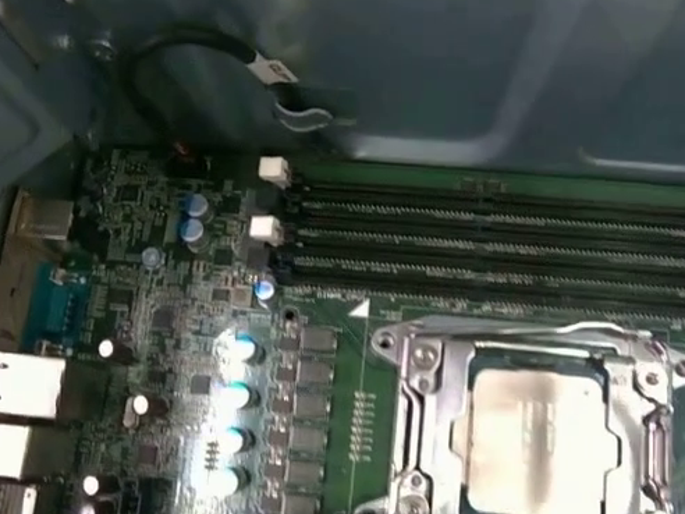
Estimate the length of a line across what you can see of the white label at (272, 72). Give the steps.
Physical size ≈ 1.1 cm
Edges: (254, 57), (284, 82)
Size in pixels = sqrt((284 - 254)^2 + (82 - 57)^2) = 39 px
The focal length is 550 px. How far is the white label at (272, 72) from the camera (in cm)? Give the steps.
Depth = focal length * physical size / size in pixels = 550 * 1.1 / 39 = 15.5 cm
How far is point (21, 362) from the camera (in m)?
0.157
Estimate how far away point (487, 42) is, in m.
0.139
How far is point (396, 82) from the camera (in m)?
0.160
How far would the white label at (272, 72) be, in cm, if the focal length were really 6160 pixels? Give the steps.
Depth = focal length * physical size / size in pixels = 6160 * 1.1 / 39 = 173.7 cm
